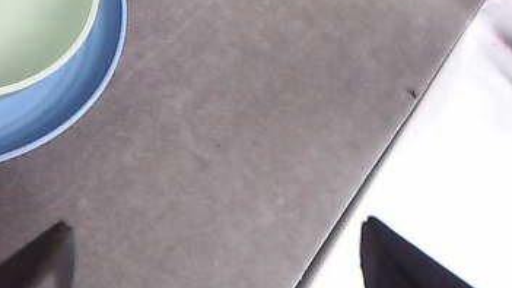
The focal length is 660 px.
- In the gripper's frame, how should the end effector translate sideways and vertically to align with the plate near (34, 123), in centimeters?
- left 8.7 cm, down 5.5 cm
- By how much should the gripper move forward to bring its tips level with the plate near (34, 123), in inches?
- 6.9 in
